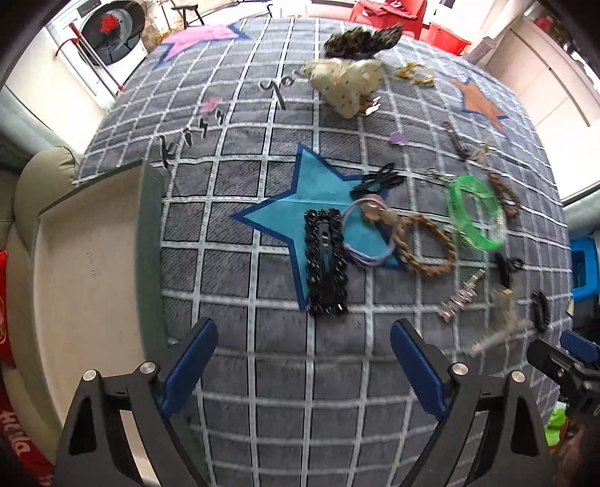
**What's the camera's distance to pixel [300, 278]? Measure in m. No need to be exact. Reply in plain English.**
It's roughly 0.17 meters from the lens.

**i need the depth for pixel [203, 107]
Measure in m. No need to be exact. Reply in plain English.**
0.19 meters or so.

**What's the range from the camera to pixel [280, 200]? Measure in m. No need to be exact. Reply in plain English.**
0.18 meters, roughly.

